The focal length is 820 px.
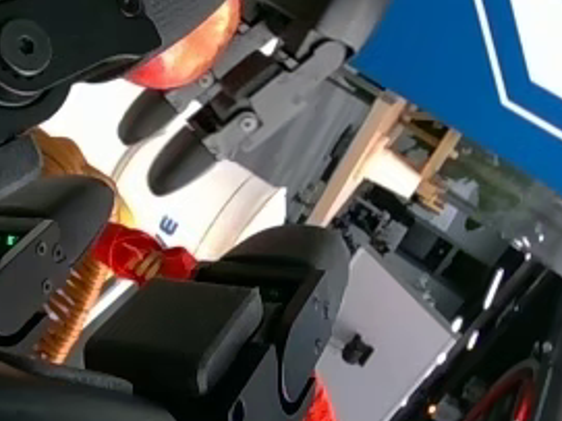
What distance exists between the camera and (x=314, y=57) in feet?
1.192

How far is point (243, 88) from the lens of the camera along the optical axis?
1.244 feet

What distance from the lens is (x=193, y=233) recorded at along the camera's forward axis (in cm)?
63.9

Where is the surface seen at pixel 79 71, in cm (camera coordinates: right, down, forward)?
(-2.2, -1.5, 8.7)

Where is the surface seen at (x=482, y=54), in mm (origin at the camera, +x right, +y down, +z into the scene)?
(302, -237, 1275)

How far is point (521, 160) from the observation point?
1351 millimetres

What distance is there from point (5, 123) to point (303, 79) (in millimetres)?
299

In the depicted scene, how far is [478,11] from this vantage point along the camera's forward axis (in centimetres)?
123.0

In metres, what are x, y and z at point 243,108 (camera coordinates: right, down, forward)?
(-0.018, -0.047, 0.381)

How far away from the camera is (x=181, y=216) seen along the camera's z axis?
0.606 m

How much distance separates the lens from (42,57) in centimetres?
8.2

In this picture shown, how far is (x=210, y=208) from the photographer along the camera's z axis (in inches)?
24.91

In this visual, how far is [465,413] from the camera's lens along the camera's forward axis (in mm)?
5049
